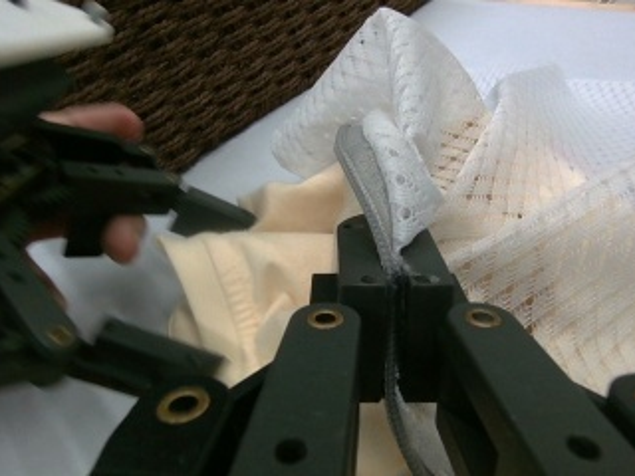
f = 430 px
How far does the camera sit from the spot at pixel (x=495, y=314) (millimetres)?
72 mm
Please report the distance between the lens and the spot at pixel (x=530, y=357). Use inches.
2.4 in
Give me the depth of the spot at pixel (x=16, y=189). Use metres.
0.155 m
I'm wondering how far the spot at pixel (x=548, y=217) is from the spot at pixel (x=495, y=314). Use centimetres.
11.0 cm
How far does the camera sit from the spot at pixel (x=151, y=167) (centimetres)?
21.1 cm
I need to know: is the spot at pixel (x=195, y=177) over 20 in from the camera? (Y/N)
N
